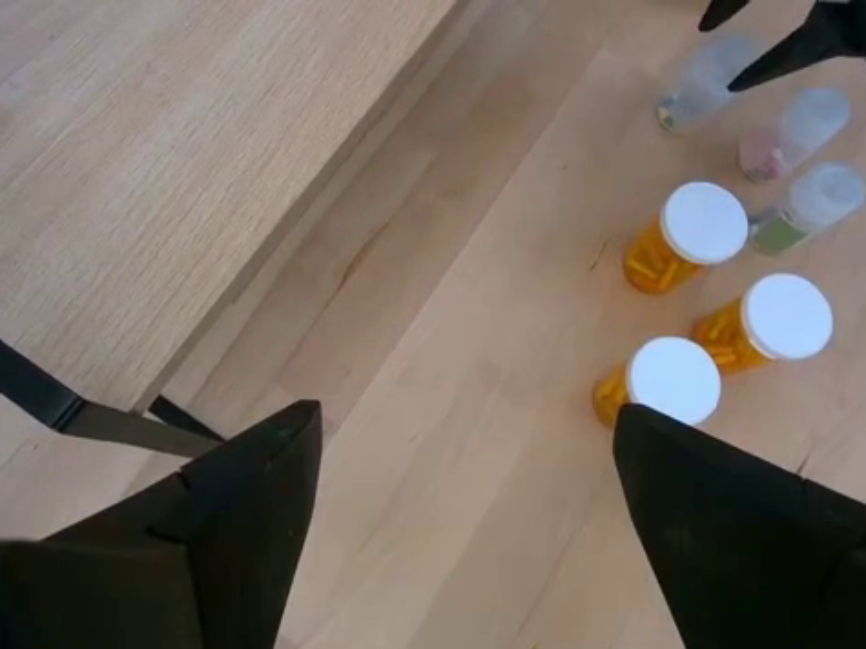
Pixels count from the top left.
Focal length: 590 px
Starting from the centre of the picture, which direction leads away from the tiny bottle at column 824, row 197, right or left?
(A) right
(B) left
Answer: (B) left
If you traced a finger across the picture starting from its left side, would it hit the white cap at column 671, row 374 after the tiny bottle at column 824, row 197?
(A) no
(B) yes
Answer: (A) no
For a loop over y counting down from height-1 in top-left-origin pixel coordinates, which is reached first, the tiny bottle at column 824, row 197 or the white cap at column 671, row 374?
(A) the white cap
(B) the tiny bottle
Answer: (A) the white cap
